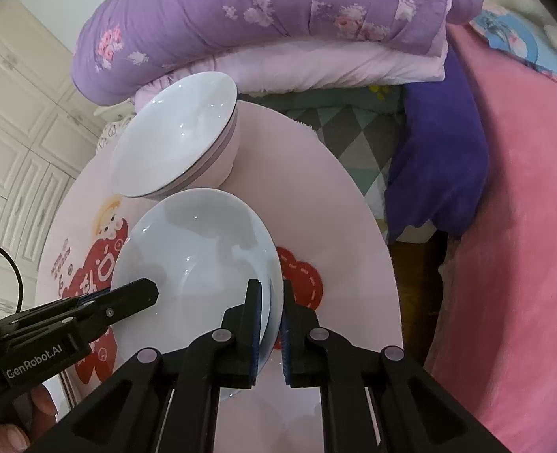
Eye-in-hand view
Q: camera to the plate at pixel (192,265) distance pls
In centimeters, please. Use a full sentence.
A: The distance from the camera to the plate at pixel (192,265) is 15.7 cm.
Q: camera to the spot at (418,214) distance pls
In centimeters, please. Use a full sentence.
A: The distance from the camera to the spot at (418,214) is 43.1 cm.
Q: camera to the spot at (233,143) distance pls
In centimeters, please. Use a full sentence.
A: The distance from the camera to the spot at (233,143) is 16.4 cm.
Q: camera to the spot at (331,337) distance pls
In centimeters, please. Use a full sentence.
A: The distance from the camera to the spot at (331,337) is 7.6 cm.
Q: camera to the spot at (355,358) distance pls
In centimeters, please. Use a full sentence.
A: The distance from the camera to the spot at (355,358) is 6.5 cm.
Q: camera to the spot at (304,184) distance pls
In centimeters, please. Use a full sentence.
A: The distance from the camera to the spot at (304,184) is 18.3 cm.
